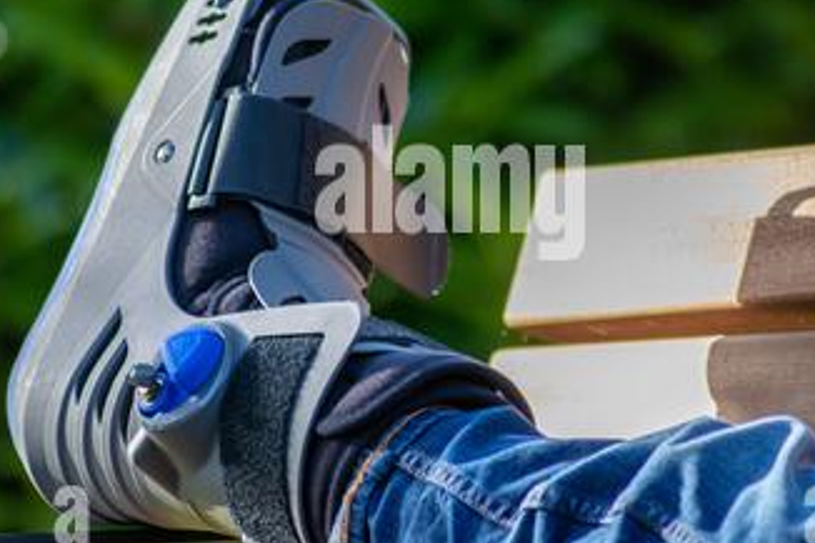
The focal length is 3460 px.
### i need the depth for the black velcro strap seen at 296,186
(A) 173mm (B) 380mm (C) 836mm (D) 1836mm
D

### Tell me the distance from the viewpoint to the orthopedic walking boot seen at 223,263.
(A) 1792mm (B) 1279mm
A

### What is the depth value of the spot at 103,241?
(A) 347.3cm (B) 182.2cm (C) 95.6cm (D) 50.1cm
B

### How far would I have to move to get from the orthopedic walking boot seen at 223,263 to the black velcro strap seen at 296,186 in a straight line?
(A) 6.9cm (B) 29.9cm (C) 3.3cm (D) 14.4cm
A

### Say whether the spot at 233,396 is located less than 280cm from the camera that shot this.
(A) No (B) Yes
B

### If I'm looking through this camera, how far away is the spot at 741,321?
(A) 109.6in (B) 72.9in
B

